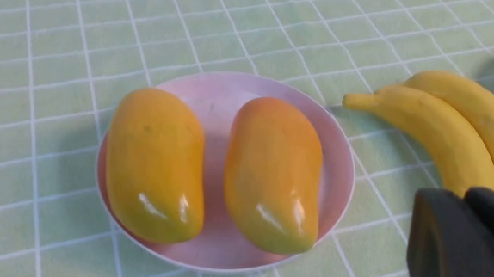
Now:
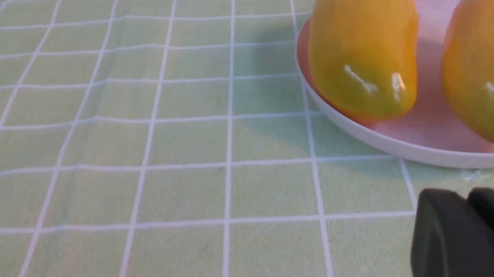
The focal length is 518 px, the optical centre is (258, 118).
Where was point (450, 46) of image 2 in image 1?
[228, 168]
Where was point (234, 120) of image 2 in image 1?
[42, 252]
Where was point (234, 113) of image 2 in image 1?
[41, 243]
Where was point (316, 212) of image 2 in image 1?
out of view
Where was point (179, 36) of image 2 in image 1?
out of view
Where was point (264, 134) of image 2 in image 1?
[73, 264]
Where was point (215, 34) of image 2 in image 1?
[15, 146]
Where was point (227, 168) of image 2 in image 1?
out of view
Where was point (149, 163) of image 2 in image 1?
out of view
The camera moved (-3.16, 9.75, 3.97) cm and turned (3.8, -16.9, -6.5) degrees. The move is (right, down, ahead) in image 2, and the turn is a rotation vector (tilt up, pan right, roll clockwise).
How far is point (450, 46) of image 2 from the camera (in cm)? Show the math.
In image 1: (228, 168)
Lens distortion: small
Without the rotation = (228, 168) rotated by (-3.8, 16.9, 6.5) degrees = (376, 210)
Parallax in y = 210 - 46 = 164 px
Pixels from centre = 210 - 118 = 92 px
Depth = (focal length * move down - pixels from centre * move ahead) / parallax = (518 * 9.75 - 92 * 3.97) / 164 = (5050.5 - 365.24) / 164 = 4685.26 / 164 = 28.6 cm
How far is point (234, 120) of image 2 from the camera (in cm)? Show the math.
In image 1: (42, 252)
Lens distortion: small
Without the rotation = (42, 252) rotated by (-3.8, 16.9, 6.5) degrees = (189, 262)
Parallax in y = 262 - 120 = 142 px
Pixels from centre = 262 - 118 = 144 px
Depth = (focal length * move down - pixels from centre * move ahead) / parallax = (518 * 9.75 - 144 * 3.97) / 142 = (5050.5 - 571.68) / 142 = 4478.82 / 142 = 31.5 cm
